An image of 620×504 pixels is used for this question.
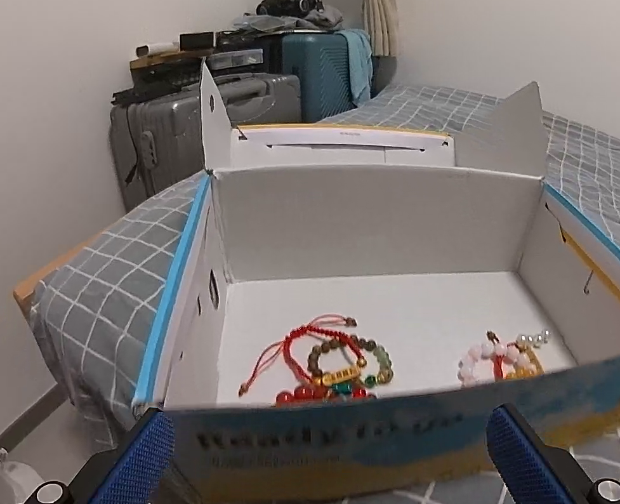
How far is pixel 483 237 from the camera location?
1.264 feet

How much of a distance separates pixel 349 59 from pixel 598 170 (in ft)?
2.623

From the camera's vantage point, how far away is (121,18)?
74.6 centimetres

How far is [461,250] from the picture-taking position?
39.3 cm

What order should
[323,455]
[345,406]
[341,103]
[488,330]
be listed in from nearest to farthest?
1. [345,406]
2. [323,455]
3. [488,330]
4. [341,103]

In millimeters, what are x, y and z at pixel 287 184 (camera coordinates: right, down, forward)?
(-20, -60, 340)

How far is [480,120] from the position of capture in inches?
19.57

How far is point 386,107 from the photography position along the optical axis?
1.078 meters

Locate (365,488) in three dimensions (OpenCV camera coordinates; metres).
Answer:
(0.033, 0.143, 0.205)

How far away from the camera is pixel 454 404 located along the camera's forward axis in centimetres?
15.5

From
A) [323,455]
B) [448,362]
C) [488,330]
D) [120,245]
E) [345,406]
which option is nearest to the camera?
[345,406]

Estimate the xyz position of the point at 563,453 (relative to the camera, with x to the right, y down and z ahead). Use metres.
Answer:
(0.061, 0.046, 0.070)

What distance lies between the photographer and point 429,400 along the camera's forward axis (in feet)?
0.497

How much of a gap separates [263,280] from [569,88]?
1.242 metres

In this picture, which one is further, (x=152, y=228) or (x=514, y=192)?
(x=152, y=228)

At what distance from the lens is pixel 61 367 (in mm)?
378

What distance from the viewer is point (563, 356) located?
0.301 meters

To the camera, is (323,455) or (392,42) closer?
(323,455)

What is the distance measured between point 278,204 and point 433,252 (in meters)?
0.167

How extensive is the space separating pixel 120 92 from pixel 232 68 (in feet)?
0.942

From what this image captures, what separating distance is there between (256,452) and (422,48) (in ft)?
4.698

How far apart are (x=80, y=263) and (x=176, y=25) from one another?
2.532 ft

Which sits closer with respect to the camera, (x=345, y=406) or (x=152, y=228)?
(x=345, y=406)
